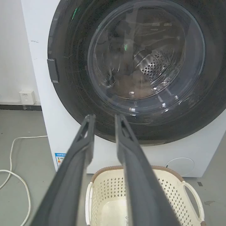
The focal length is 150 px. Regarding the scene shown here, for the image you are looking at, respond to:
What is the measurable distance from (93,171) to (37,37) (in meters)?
0.51

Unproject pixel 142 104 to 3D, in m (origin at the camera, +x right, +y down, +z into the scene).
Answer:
(0.094, -0.027, 0.498)

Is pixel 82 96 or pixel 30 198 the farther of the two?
pixel 30 198

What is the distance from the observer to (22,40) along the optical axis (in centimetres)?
88.1

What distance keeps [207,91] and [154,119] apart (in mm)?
159

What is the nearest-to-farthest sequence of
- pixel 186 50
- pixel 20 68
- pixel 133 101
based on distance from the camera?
1. pixel 186 50
2. pixel 133 101
3. pixel 20 68

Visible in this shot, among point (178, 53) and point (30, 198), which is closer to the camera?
point (178, 53)

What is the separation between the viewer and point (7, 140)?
0.85 meters

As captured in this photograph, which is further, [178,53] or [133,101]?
[133,101]

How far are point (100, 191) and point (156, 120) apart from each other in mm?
313

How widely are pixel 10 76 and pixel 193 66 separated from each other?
1091mm

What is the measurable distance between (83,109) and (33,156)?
1.621 ft

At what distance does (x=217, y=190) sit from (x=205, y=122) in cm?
38.2

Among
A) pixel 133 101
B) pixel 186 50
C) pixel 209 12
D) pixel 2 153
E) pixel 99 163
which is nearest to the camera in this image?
pixel 209 12

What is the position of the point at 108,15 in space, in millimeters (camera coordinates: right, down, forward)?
(-11, -237, 362)

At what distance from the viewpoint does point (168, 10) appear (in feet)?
1.17

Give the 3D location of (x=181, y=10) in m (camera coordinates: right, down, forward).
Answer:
(0.162, -0.241, 0.350)

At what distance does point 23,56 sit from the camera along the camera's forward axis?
93.3 centimetres

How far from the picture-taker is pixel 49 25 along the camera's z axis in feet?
1.18

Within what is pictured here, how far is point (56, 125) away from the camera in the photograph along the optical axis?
515mm

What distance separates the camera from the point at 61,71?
39.1cm

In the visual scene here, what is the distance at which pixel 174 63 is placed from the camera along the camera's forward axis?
0.43 meters

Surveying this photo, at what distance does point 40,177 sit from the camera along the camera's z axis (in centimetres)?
65.0
